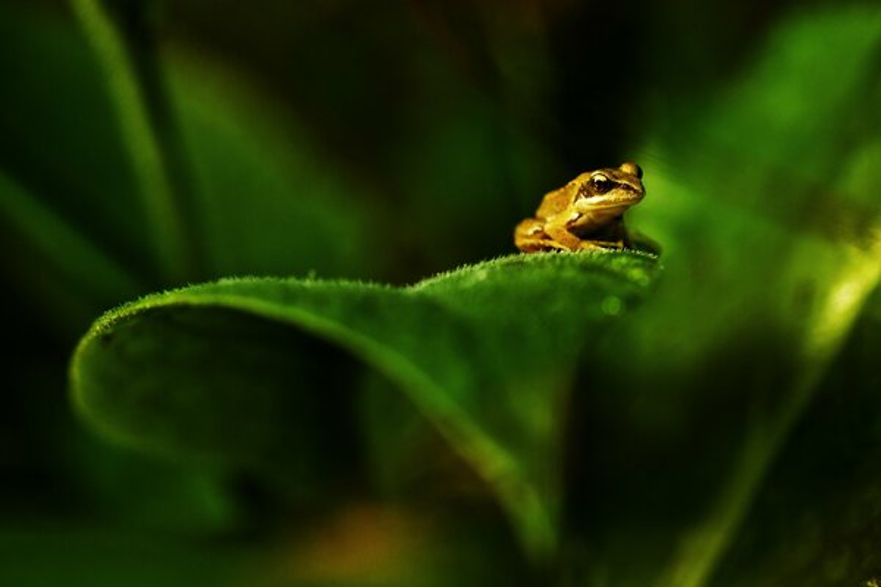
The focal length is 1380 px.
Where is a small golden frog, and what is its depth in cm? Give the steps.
Location: (585, 213)
Edge pixels: (517, 247), (640, 184)
Size in the image = sqrt((640 - 517)^2 + (247 - 184)^2) = 138 px
True size ≈ 2.0 cm
Depth = focal length * true size / size in the image = 1380 * 2.0 / 138 = 20.0 cm
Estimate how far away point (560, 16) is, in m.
0.245
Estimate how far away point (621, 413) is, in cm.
19.5
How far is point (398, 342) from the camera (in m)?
0.135
